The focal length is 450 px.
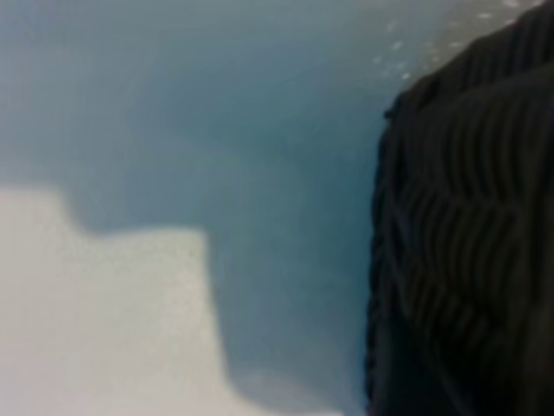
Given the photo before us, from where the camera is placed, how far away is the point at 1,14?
0.071 m

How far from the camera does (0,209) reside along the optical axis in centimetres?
8.1
